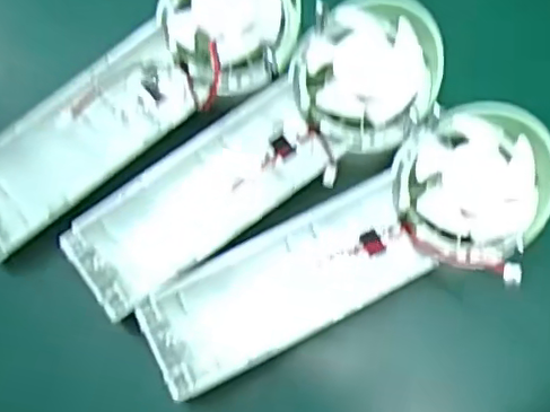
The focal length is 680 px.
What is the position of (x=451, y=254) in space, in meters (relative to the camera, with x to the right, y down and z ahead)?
(0.073, 0.020, 0.276)

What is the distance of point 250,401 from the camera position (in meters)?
0.297

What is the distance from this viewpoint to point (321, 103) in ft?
0.947

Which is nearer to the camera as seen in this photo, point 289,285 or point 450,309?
point 289,285

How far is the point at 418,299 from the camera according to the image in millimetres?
309

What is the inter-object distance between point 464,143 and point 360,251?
0.062 m

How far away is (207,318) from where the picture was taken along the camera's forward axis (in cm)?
27.7

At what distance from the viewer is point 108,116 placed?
30.8 centimetres

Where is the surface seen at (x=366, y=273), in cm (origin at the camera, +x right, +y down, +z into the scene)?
(3.8, 2.8, 28.1)

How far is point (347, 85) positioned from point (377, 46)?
0.021 metres

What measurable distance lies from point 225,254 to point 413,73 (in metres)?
0.110

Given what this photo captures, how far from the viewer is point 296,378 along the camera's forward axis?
30.4 cm

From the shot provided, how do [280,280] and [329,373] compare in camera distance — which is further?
[329,373]

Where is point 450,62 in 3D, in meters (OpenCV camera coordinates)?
(0.085, -0.069, 0.321)

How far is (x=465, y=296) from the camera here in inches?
12.23

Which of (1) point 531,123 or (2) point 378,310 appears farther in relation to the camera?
(2) point 378,310

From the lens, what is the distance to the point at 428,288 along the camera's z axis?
309 millimetres

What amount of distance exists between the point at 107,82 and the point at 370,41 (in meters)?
0.117

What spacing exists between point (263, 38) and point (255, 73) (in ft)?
0.058

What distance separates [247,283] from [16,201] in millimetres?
112

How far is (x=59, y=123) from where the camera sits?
0.951ft
